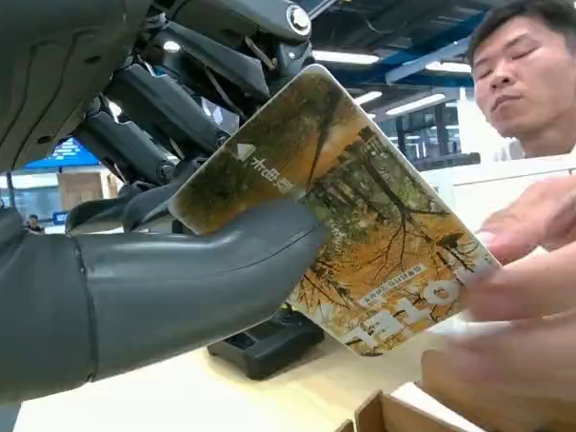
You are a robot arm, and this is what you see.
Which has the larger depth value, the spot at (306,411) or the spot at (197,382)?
spot at (197,382)
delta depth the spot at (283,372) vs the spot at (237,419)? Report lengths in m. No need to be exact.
0.10
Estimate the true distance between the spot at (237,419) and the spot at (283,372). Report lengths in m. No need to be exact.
0.12
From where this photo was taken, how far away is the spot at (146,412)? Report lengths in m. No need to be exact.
0.50
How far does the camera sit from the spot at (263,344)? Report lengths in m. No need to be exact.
0.58
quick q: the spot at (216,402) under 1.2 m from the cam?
yes
